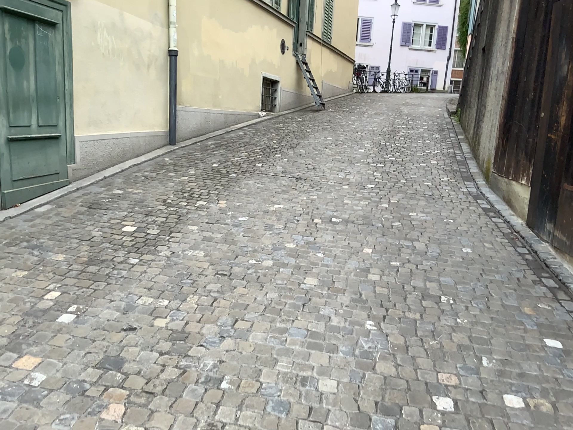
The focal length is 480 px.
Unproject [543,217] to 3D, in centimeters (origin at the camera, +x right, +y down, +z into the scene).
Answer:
(238, 2, 432)

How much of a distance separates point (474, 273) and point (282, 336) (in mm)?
1812

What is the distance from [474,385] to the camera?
237 cm

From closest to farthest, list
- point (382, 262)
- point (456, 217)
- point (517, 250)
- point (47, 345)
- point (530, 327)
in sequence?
point (47, 345), point (530, 327), point (382, 262), point (517, 250), point (456, 217)

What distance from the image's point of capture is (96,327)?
8.71ft

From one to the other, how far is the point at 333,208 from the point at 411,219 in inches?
31.5

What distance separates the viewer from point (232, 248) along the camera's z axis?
12.6 ft

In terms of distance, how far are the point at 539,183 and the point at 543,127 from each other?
52 centimetres

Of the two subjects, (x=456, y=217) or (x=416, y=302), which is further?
(x=456, y=217)

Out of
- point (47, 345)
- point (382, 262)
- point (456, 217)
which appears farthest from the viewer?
point (456, 217)

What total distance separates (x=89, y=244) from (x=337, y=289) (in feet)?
6.46

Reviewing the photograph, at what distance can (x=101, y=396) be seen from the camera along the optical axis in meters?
2.13

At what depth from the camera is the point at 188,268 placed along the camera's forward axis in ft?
11.3

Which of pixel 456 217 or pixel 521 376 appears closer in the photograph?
pixel 521 376

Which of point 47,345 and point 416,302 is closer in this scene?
point 47,345

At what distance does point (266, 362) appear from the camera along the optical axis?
246 centimetres

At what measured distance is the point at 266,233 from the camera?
4230 mm

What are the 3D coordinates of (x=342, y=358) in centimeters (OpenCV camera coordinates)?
(32, 76, 254)

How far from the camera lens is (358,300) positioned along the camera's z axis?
3.16 metres

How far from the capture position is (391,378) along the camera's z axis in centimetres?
240

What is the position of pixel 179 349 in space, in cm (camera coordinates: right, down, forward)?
(-54, 71, 251)

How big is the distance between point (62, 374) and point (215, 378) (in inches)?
28.2

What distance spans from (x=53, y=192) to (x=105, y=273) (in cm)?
212
